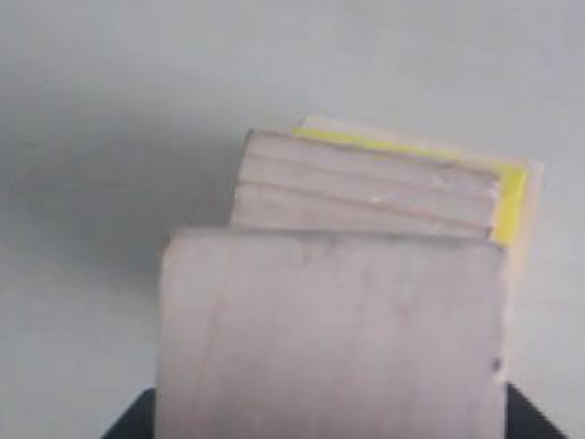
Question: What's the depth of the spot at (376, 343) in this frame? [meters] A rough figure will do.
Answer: Approx. 0.10 m

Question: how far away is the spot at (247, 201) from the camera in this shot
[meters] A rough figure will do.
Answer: Approx. 0.16 m

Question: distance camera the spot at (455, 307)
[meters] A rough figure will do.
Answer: Approx. 0.10 m

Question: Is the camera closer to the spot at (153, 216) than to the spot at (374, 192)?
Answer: No

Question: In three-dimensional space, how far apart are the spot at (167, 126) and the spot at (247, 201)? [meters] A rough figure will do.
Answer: Approx. 0.21 m

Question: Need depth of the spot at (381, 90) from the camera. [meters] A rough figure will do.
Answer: Approx. 0.35 m

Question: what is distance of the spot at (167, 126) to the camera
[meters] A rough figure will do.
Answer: Approx. 0.37 m

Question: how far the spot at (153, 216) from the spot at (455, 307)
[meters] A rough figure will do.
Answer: Approx. 0.28 m

